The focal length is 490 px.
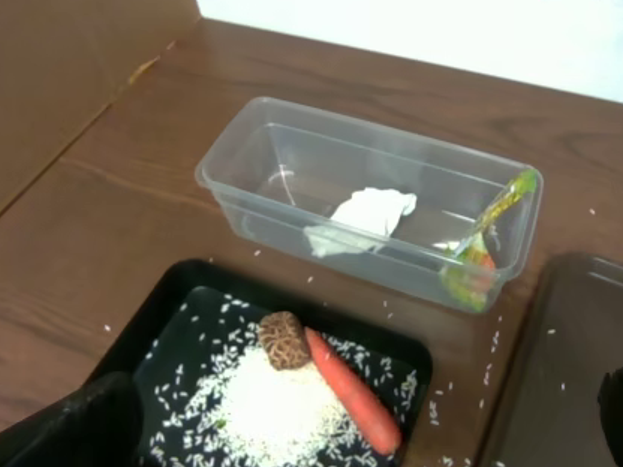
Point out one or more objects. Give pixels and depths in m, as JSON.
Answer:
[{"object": "black tray", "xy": [177, 321], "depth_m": 0.498}]

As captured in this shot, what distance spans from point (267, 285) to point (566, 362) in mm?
293

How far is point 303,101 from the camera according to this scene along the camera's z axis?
2.231ft

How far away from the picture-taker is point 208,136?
0.657m

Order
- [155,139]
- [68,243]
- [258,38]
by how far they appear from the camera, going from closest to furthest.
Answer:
[68,243], [155,139], [258,38]

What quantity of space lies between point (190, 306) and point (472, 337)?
0.280 meters

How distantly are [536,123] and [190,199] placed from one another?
0.449 m

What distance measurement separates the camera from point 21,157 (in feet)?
2.057

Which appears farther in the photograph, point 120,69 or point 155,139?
point 120,69

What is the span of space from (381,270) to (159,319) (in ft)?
0.715

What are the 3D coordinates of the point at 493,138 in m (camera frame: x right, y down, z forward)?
(0.234, -0.122, 0.599)

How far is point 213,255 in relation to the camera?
54.6cm

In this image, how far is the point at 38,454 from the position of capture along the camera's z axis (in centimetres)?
7.3

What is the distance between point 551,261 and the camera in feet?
1.600

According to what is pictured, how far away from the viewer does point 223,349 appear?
475 millimetres

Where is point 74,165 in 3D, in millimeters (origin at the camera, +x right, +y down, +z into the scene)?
(-297, -87, 653)

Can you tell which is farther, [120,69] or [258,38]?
[258,38]

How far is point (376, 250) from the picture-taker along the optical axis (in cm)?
43.7
